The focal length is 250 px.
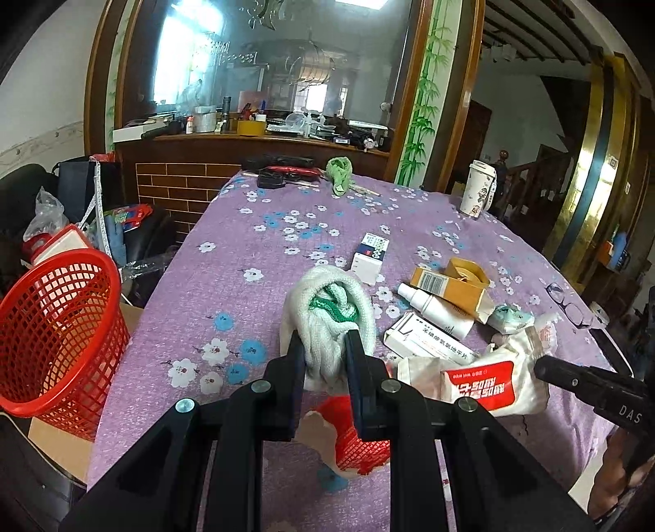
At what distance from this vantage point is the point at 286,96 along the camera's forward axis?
85.2 centimetres

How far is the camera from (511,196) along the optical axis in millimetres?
2590

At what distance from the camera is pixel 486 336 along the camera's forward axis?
268 mm

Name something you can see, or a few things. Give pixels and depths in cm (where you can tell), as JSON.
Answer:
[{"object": "white bottle", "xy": [433, 307], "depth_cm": 26.5}, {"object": "blue-white box", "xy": [370, 255], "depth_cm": 30.9}, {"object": "basket", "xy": [57, 327]}, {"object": "purple flowered tablecloth", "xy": [254, 245], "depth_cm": 34.4}]

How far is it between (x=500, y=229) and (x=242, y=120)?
973 mm

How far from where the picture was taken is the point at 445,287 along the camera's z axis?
0.836 feet

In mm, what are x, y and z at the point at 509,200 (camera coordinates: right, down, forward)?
(2587, -1016, 2745)

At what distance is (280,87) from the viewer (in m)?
0.83

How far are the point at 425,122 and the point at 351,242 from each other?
936 millimetres

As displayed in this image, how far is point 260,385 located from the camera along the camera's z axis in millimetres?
80

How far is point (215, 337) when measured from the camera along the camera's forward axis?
207 millimetres

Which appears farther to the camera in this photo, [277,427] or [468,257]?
[468,257]

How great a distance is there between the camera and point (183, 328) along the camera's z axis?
0.20 m

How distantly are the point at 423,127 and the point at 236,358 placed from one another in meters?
1.19

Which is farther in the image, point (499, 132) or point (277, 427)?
point (499, 132)

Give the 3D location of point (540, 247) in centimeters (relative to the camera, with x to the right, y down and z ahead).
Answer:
(270.6, -31.7, 229.9)

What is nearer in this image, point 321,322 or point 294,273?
point 321,322

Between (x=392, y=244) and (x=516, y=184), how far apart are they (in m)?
3.22
